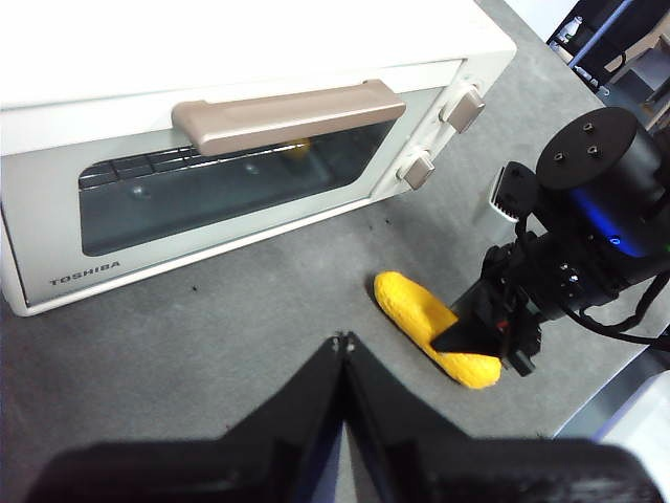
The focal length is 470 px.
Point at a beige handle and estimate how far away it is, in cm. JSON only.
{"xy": [220, 128], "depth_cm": 21.7}
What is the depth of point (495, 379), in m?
0.406
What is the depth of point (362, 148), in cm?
37.0
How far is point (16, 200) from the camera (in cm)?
21.8
